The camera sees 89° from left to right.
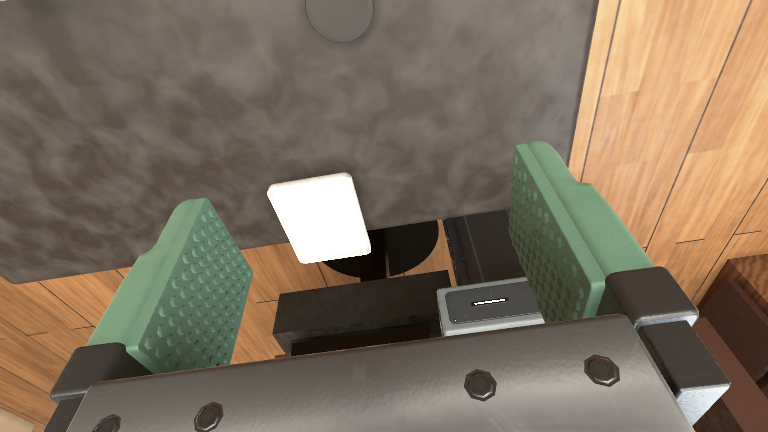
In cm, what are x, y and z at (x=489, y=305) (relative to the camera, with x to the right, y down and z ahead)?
(15.5, 13.2, 57.7)

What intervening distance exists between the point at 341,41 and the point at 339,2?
3.7cm

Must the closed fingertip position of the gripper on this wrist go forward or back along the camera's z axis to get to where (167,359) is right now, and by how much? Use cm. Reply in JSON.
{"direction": "back", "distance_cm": 3.9}

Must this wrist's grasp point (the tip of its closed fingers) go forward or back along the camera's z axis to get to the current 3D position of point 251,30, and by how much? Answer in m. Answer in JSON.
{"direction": "forward", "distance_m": 0.284}

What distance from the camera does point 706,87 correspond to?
133.0 cm

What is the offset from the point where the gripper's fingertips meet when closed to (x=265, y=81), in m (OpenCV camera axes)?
(-0.132, -0.156, 0.321)

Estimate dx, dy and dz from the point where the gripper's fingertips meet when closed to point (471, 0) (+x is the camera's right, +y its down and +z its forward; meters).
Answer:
(0.096, -0.223, 0.274)

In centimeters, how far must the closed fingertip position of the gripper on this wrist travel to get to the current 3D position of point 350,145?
39.7

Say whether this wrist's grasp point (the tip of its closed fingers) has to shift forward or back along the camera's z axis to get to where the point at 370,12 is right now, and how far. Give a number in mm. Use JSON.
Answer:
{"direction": "forward", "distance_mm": 265}

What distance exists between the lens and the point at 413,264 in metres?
1.818

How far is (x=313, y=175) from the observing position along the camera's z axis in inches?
21.47

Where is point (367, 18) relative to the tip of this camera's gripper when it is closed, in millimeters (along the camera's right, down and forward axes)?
(-11, -202, 269)

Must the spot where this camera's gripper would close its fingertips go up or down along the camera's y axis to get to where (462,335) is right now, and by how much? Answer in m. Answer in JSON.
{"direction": "down", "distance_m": 0.020}

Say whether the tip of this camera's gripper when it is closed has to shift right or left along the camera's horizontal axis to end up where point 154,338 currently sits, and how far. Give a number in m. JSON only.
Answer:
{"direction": "left", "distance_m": 0.047}

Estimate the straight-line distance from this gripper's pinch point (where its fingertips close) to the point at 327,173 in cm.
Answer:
42.3

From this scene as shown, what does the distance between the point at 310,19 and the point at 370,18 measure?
6.1 cm

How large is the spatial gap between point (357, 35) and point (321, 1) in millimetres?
47

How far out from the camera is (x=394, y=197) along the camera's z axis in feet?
1.899

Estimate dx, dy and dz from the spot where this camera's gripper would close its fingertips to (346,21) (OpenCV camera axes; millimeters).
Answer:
(-33, -199, 270)

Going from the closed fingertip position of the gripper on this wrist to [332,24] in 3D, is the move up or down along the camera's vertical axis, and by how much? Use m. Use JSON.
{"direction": "up", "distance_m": 0.197}
